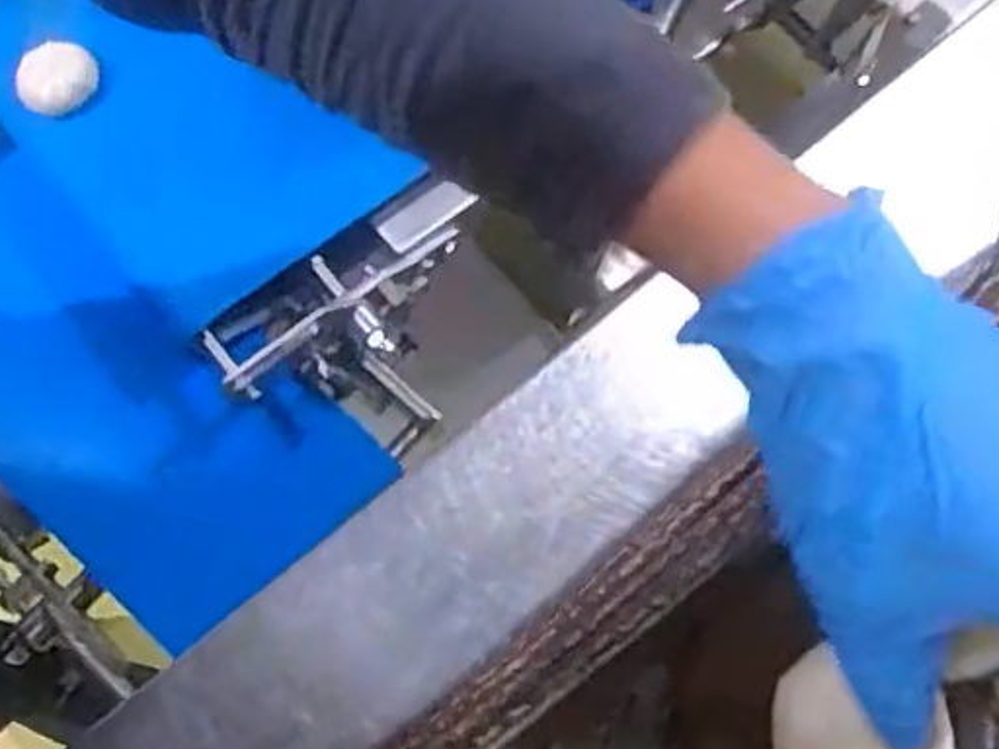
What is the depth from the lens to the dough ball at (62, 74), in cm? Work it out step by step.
Edges: (14, 79), (100, 79)
Actual size across the line of sight: about 6.0 cm
Size in pixels = 100 - 14 = 86 px
Focal length: about 1100 px
Distance from the camera = focal length * actual size / size in pixels = 1100 * 6.0 / 86 = 76.7 cm
